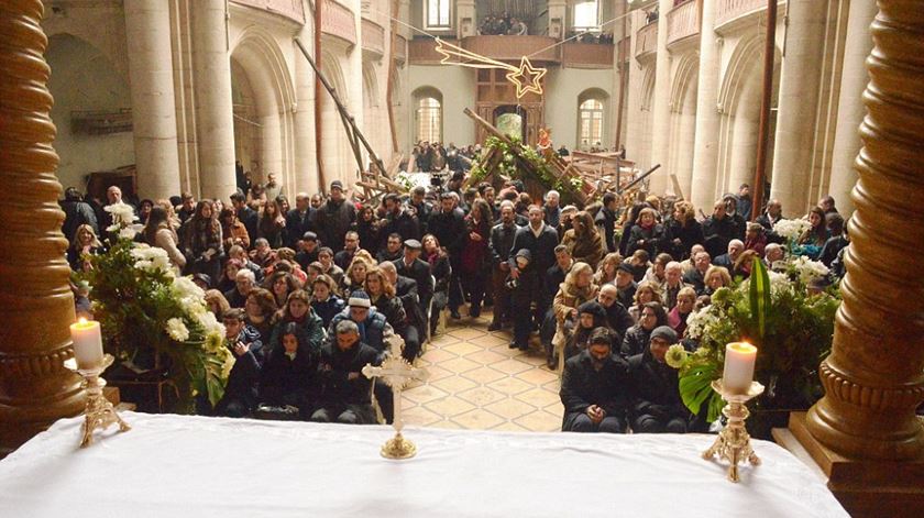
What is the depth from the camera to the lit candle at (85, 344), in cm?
289.6
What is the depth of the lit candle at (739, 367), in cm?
266.4
